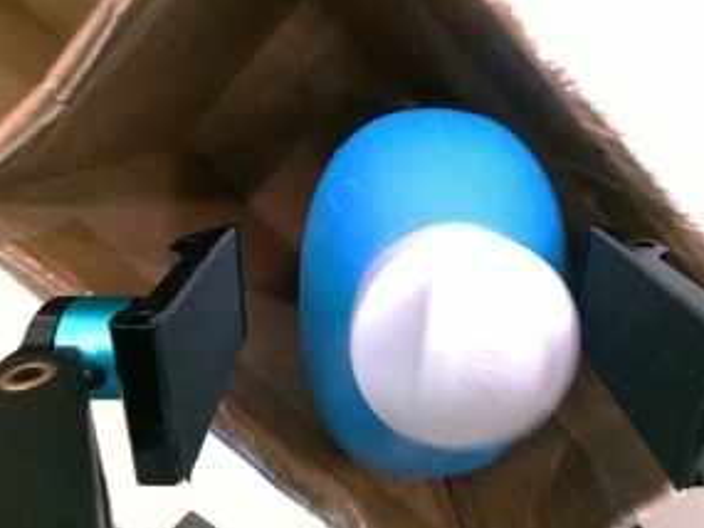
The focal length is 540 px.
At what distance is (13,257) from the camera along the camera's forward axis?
0.099 meters

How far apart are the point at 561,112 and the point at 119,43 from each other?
8.4 cm

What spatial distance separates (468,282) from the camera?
69 millimetres

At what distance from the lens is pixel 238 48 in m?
0.200

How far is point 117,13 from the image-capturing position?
0.089 m

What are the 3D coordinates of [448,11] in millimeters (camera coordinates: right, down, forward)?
(21, -54, 112)

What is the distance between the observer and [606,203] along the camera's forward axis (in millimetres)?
103

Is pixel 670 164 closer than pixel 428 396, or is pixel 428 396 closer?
pixel 428 396

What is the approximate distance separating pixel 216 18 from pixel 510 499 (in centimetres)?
15.7

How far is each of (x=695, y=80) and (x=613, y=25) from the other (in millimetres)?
49

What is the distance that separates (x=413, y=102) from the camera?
9.45 inches

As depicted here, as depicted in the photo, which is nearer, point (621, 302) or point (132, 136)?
point (621, 302)

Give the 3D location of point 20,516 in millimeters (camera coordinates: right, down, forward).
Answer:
(-29, 22, 48)

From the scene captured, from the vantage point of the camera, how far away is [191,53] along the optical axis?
0.486ft

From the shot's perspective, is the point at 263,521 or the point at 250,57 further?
the point at 263,521

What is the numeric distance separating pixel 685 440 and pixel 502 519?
87 mm

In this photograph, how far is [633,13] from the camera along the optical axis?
245 mm

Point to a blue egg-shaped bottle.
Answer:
[433,240]
